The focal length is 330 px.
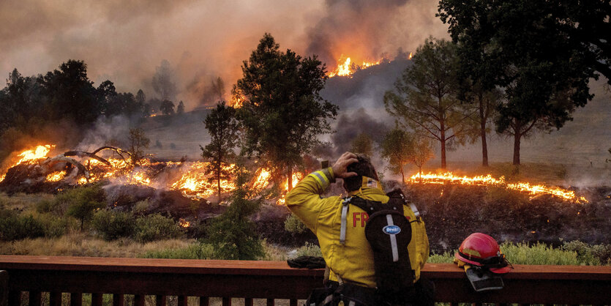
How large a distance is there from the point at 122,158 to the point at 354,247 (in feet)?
148

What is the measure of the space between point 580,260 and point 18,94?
305 feet

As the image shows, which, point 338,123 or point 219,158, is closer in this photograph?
point 219,158

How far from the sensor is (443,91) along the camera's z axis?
112 ft

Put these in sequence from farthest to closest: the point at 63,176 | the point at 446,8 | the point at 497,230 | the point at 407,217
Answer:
the point at 63,176 → the point at 497,230 → the point at 446,8 → the point at 407,217

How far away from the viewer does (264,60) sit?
30.6 m

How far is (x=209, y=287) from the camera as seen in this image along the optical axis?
2803 millimetres

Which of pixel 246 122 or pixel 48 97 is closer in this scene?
pixel 246 122

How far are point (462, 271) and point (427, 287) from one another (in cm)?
54

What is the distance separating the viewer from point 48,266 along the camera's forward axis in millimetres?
2844

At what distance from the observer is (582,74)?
1234cm

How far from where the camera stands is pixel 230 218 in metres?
11.9

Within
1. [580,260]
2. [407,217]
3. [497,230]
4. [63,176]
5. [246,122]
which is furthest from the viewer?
[63,176]

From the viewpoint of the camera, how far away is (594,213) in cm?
1947

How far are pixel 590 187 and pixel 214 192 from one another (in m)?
32.3

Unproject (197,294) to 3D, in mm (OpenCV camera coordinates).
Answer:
(-919, 1202, 2822)

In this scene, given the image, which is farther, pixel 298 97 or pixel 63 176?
pixel 63 176

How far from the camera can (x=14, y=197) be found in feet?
99.2

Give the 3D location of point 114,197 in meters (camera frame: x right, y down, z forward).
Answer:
(-15.07, 3.49, 26.23)

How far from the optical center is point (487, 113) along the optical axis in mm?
32375

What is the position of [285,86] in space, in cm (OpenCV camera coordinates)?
(-178, -574, 2884)

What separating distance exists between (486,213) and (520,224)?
7.62 feet

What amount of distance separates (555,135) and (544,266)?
83015 mm
